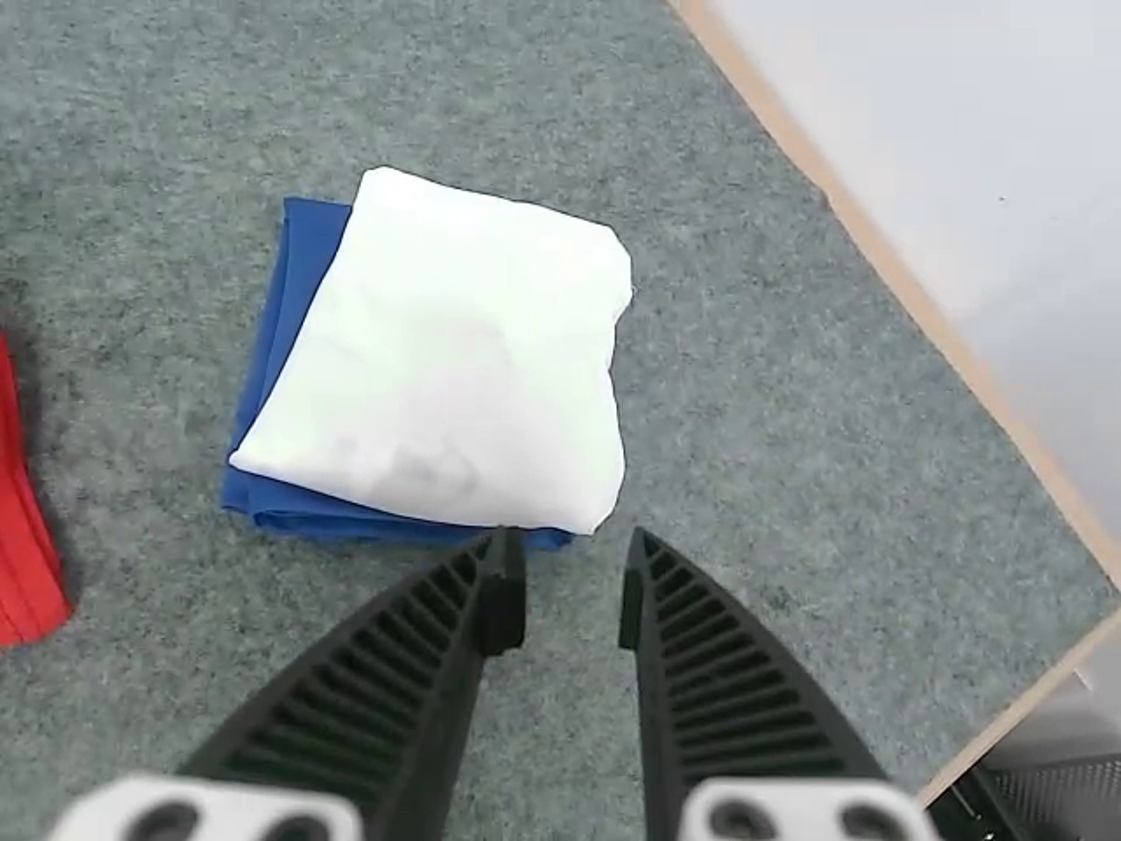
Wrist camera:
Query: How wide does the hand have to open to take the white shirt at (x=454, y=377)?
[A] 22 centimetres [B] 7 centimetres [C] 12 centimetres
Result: [C] 12 centimetres
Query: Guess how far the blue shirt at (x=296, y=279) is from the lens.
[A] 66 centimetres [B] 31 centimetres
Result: [B] 31 centimetres
